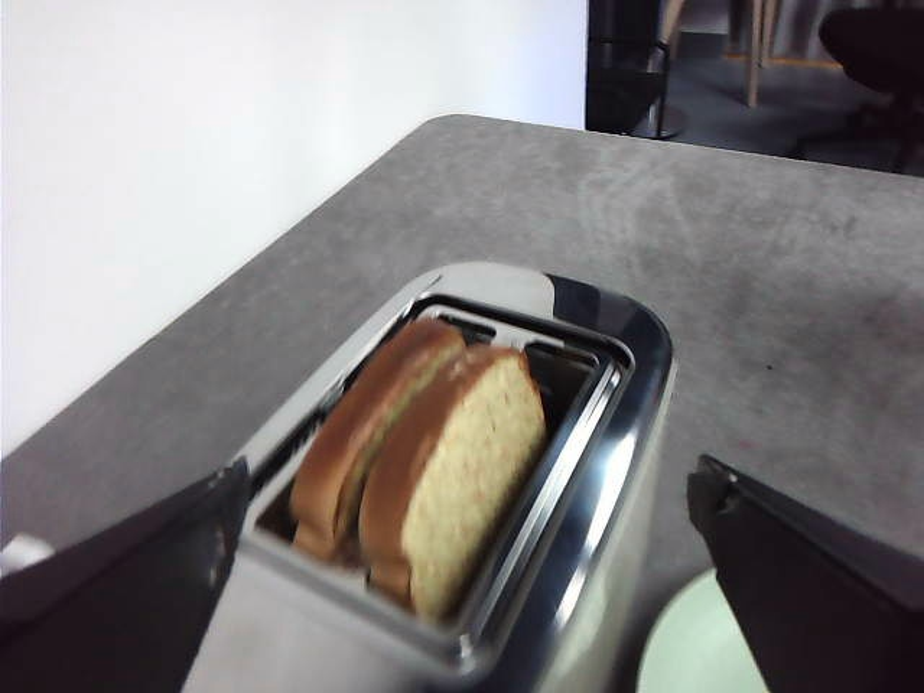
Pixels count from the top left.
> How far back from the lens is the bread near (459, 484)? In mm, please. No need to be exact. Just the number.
234
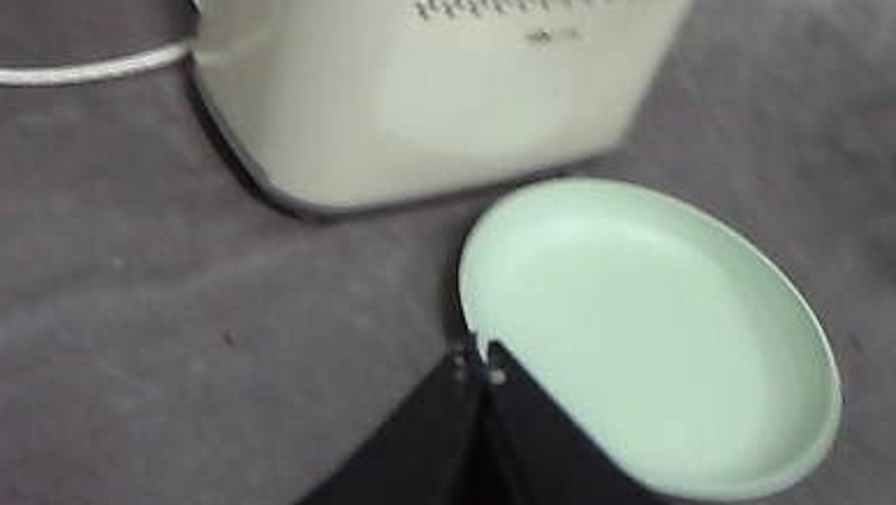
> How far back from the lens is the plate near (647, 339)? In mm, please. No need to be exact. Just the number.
540
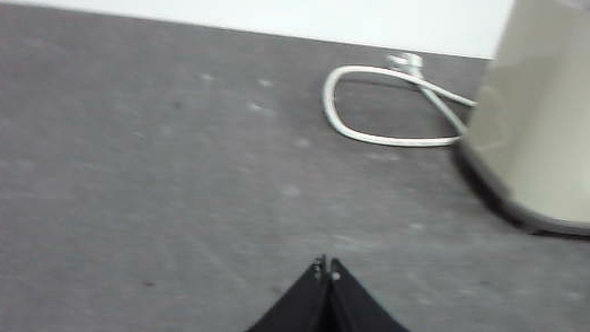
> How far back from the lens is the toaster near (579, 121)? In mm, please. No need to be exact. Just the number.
360
